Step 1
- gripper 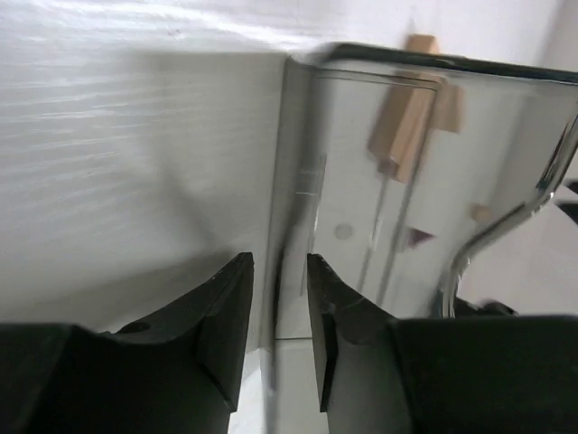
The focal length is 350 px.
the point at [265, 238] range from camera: 163 mm
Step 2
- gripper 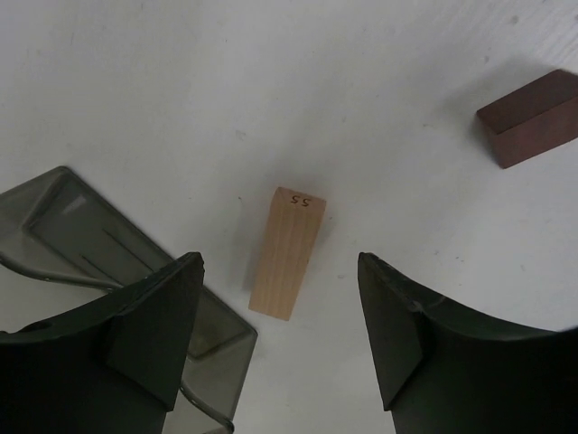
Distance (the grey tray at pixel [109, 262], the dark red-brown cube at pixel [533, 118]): 228 mm
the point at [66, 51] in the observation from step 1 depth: 76 mm
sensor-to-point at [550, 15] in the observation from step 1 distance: 653 mm
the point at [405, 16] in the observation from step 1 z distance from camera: 197 mm
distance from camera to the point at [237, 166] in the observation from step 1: 131 mm
